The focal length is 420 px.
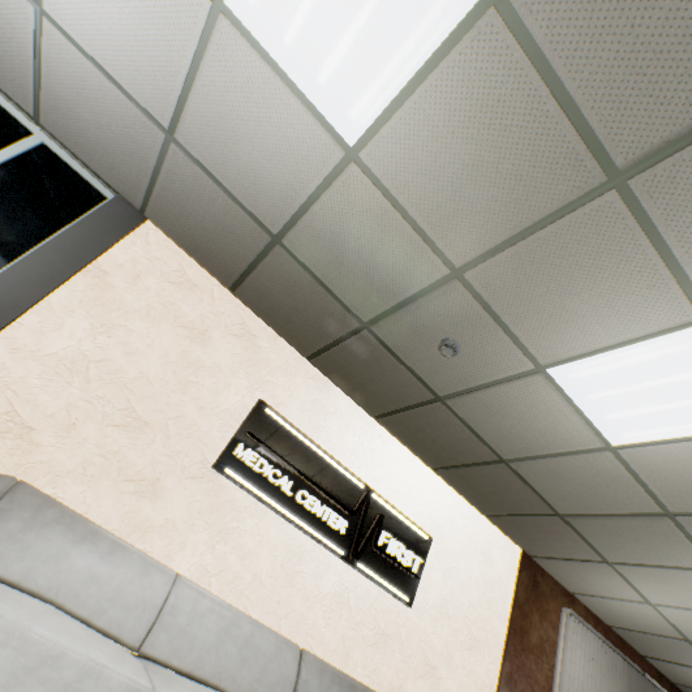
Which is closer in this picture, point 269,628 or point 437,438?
point 269,628

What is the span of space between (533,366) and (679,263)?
1.12 meters

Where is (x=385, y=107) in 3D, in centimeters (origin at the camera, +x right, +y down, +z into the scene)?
(21, -127, 230)

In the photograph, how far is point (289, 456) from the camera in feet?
12.5

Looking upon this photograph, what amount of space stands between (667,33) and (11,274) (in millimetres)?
3957

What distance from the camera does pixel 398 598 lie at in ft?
13.1

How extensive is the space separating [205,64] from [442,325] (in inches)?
89.1

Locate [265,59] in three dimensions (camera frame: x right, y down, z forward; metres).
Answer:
(-0.45, -1.58, 2.40)

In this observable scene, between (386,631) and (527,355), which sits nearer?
(527,355)

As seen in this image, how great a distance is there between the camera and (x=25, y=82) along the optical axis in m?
3.27

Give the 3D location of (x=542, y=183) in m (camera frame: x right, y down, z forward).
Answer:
(1.03, -0.84, 2.22)

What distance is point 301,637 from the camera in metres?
3.38

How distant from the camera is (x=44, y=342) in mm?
3039

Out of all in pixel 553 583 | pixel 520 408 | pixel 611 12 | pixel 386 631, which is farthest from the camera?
pixel 553 583

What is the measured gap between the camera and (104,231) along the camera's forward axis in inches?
139

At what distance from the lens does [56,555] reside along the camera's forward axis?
96.8 inches

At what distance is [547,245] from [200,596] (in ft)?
10.7

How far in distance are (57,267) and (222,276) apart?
126 centimetres

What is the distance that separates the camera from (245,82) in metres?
2.53

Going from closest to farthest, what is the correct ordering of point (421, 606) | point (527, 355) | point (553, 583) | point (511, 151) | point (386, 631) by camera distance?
1. point (511, 151)
2. point (527, 355)
3. point (386, 631)
4. point (421, 606)
5. point (553, 583)

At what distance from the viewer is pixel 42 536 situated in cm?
247

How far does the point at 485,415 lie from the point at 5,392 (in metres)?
3.68

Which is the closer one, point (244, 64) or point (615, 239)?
point (615, 239)
